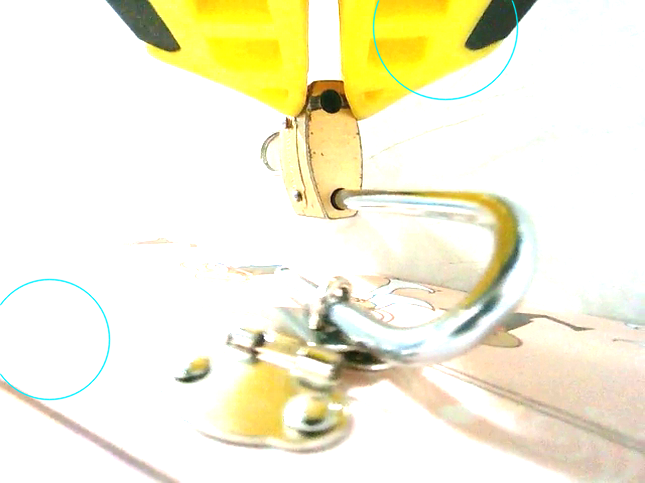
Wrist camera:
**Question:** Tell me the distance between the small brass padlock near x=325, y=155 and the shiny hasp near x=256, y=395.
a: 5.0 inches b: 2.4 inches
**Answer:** b

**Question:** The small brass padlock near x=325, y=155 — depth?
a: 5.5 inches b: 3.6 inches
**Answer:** b

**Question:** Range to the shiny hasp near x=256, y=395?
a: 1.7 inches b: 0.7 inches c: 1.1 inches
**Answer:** a

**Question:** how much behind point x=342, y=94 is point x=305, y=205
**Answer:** 0.9 inches

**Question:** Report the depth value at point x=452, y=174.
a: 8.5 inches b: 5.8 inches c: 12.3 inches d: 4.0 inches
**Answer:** d

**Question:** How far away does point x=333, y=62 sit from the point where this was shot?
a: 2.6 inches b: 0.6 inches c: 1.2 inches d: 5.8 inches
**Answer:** a

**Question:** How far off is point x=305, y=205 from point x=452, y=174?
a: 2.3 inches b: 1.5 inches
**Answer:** b

